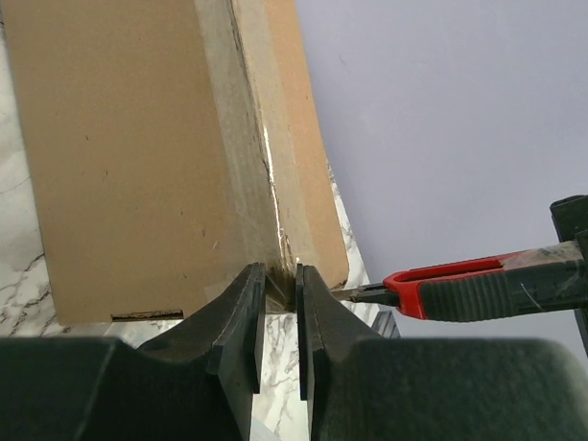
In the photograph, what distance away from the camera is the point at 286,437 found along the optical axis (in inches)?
16.15

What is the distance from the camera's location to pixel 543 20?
0.523m

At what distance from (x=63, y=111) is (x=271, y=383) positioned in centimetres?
32.9

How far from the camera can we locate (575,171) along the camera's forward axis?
0.561 metres

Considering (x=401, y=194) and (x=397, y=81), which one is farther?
(x=401, y=194)

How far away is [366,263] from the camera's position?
74.7 cm

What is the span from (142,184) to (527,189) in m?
0.608

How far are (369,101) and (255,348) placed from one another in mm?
602

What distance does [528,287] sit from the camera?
4.82 inches

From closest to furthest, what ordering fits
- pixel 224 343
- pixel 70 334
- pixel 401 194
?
pixel 224 343, pixel 70 334, pixel 401 194

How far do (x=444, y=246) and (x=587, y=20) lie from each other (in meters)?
0.384

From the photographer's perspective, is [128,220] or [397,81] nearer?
[128,220]

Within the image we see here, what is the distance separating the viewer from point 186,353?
65mm

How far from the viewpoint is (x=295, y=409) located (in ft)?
1.434

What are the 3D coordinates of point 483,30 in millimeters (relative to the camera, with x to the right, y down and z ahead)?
(282, -283, 554)

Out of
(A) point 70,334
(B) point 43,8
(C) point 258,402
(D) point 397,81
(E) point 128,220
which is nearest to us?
(E) point 128,220

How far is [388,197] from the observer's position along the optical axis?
69.0cm

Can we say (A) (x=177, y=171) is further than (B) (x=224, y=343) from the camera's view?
Yes

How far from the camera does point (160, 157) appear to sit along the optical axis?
18.0 cm

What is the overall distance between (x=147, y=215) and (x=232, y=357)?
126 mm

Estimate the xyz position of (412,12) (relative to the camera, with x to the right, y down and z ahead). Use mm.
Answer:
(185, -324, 583)

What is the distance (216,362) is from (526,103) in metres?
0.646

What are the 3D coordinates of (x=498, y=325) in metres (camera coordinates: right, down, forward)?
(0.371, 0.191, 0.670)
